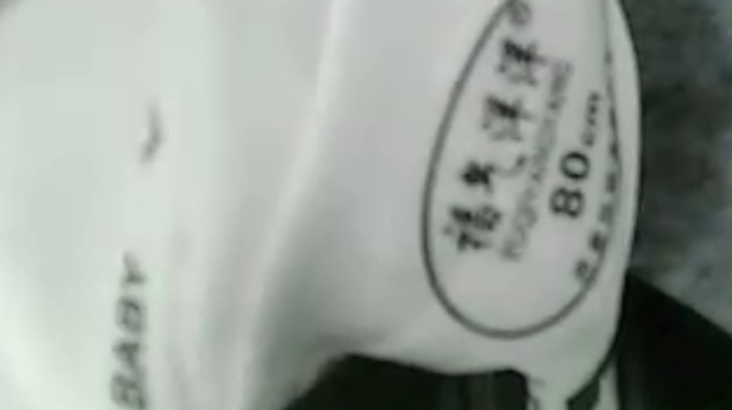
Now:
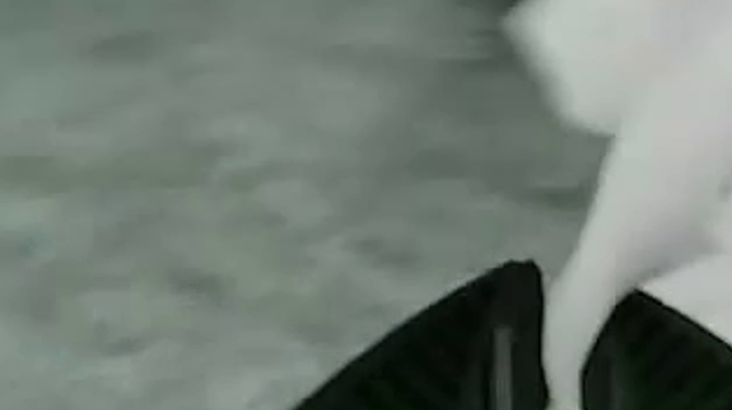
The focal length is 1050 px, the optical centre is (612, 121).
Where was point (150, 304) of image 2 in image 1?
out of view
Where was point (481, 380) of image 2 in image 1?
on the gripper
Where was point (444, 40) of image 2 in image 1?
out of view
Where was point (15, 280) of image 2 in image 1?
out of view
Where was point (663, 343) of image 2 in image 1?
on the gripper
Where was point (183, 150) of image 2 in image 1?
out of view
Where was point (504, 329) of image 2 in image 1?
on the gripper
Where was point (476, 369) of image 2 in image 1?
on the gripper
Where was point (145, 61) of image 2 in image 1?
out of view
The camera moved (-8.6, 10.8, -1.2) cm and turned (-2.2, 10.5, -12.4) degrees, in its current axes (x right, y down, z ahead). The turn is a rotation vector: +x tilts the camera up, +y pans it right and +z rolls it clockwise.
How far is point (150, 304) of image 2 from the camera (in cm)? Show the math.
In image 1: out of view, so can't triangulate
Estimated depth ≈ 18.8 cm
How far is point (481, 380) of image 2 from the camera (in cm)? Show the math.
In image 1: it moves with the camera, so can't triangulate
Estimated depth ≈ 11.1 cm
